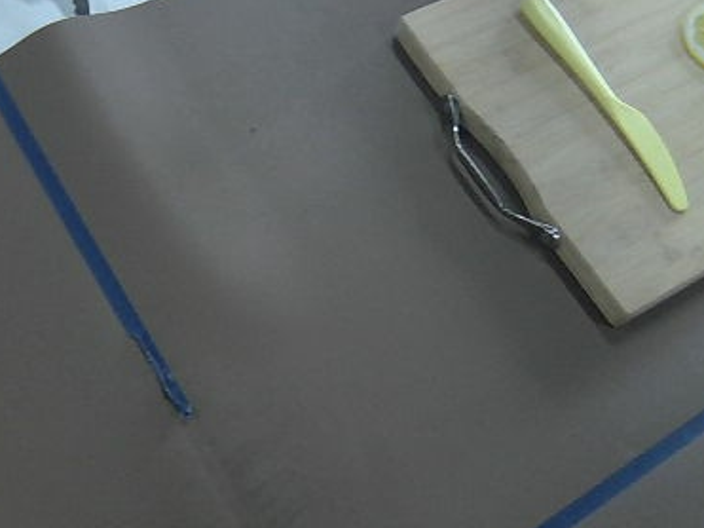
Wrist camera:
Pick the farther one: the point at x=577, y=35 or the point at x=19, y=207. Answer in a sentence. The point at x=577, y=35 is deeper.
Depth reading at the point at x=361, y=371? Measure in meters. Roughly is fine. Tell me briefly. Roughly 0.48 m.
What's the straight distance from the point at x=329, y=323 over to the point at x=19, y=207? Measure in meters. Roughly is fine. Tell me briefly. Just about 0.18 m.
is the point at x=545, y=225 more distant from the lens than the point at x=234, y=445
True or false? True.
Give the depth of the point at x=329, y=323 relative to the camera. Measure in meters. Roughly is fine. Answer in a sentence. I'd estimate 0.49 m.
What distance separates the point at x=629, y=473 from the camera? Measure in meters. Roughly is fine. Tell me briefly. Estimated at 0.48 m.
